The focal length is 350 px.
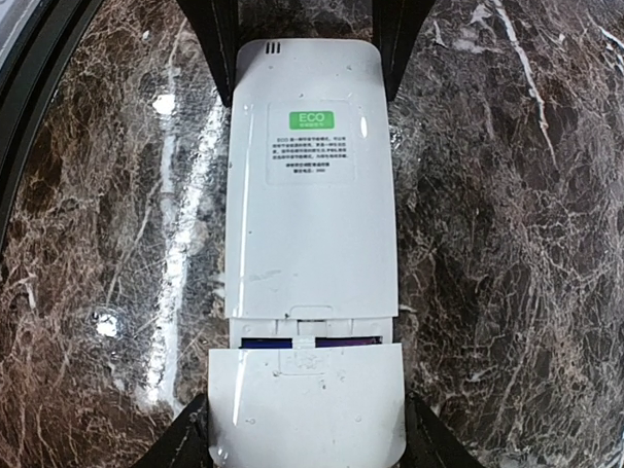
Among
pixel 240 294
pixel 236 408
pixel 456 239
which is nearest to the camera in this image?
pixel 236 408

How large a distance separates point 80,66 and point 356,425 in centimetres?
19.1

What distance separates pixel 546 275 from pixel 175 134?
0.164m

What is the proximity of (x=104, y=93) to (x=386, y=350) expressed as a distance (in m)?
0.156

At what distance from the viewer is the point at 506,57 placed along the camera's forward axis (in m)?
0.142

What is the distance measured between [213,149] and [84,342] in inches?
3.70

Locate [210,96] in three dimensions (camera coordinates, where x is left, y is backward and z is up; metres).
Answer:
(0.042, -0.133, 0.057)

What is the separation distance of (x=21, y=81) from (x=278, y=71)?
0.149 meters

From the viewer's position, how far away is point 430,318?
12.3 cm

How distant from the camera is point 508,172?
5.20 inches

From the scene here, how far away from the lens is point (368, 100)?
11.6 cm

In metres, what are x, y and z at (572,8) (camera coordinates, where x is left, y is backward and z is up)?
(-0.169, -0.152, 0.145)

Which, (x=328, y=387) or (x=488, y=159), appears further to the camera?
(x=488, y=159)

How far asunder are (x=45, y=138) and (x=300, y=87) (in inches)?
4.82

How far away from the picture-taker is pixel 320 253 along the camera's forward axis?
10.8cm

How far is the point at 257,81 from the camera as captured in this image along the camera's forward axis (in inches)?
4.58

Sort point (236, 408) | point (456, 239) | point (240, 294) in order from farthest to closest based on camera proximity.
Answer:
point (456, 239), point (240, 294), point (236, 408)

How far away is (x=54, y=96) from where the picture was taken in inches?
5.23

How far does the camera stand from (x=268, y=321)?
104 mm

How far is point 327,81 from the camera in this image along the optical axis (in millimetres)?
117

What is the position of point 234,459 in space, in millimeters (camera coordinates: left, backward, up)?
(21, -80, -61)

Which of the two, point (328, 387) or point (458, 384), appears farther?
point (458, 384)

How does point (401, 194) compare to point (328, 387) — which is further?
point (401, 194)
